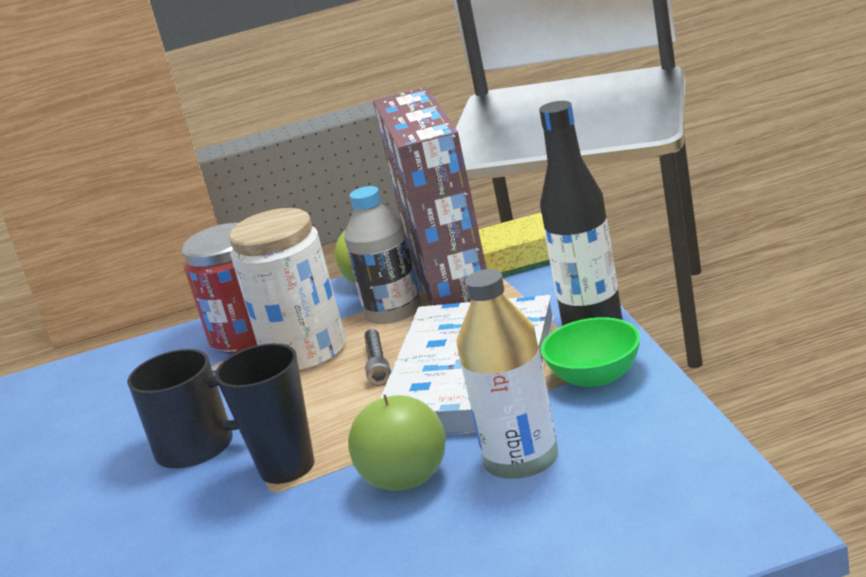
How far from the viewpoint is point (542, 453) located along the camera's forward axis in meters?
1.06

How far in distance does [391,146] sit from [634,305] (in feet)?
4.71

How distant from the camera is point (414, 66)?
4.58 m

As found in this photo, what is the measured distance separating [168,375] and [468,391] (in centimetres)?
33.2

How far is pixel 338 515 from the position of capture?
1074 millimetres

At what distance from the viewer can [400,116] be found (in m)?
1.34

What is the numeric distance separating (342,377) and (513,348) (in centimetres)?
31.0

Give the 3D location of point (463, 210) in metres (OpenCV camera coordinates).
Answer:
(0.031, -0.079, 1.301)

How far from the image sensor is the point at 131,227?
299.5 cm

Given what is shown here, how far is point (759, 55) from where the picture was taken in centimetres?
391.9

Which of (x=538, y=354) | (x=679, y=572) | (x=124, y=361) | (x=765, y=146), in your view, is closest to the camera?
(x=679, y=572)

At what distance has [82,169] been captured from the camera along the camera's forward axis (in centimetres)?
291.6

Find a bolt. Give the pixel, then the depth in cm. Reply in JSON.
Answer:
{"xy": [375, 360], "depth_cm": 124.8}

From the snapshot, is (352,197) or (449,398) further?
(352,197)

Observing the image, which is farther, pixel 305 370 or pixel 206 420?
pixel 305 370

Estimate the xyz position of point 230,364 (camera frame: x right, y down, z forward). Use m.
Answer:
(-0.178, 0.067, 1.130)

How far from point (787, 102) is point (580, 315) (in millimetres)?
2492

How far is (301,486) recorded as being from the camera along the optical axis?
1125mm

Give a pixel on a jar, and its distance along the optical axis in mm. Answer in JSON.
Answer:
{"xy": [287, 285], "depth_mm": 1263}
